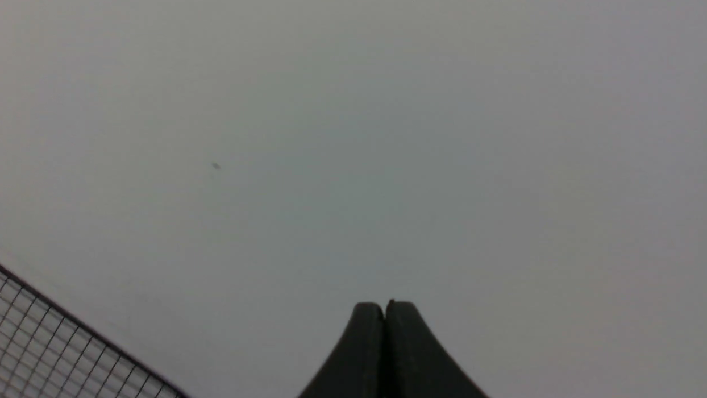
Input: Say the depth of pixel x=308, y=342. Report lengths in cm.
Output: 38.2cm
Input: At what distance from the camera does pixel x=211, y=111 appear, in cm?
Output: 36.2cm
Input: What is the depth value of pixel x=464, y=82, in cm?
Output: 33.5cm
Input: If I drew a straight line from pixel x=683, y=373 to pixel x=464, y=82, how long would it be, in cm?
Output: 24.8cm
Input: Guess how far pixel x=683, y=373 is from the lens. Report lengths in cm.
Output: 34.5cm
